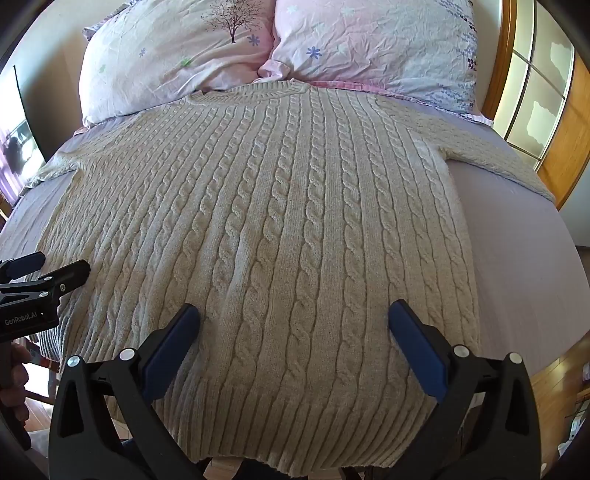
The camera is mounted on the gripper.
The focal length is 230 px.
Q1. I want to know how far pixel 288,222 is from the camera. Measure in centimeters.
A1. 14.0 cm

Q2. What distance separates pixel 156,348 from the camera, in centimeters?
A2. 6.7 cm

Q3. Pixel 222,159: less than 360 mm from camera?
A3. yes

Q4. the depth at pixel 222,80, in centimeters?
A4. 32.5 cm

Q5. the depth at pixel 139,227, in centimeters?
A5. 14.0 cm

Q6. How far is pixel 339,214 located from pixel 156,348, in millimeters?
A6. 126 mm

